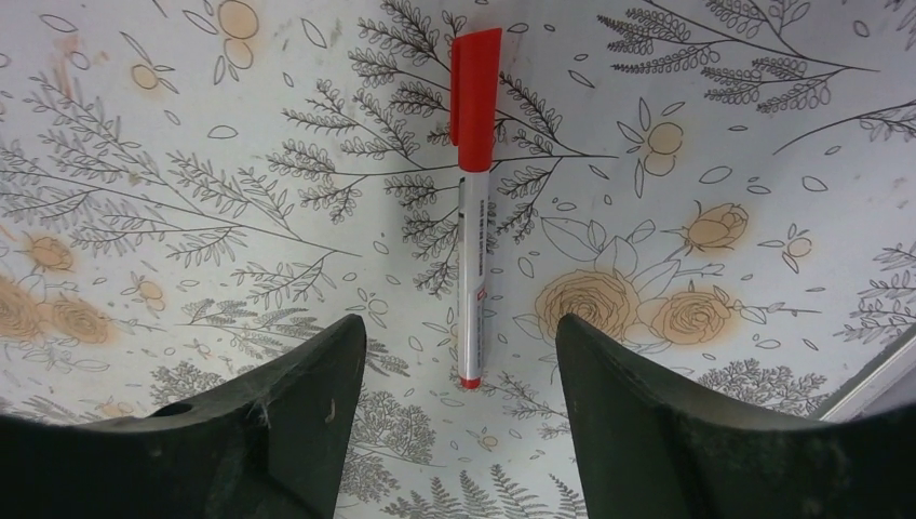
Input: Would moving the gripper 4 inches in its pointing direction leave it still before the marker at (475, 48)?
Output: No
Input: How far should you strafe to line up with the marker? Tell me briefly.
Output: Just about 0.2 inches to the right.
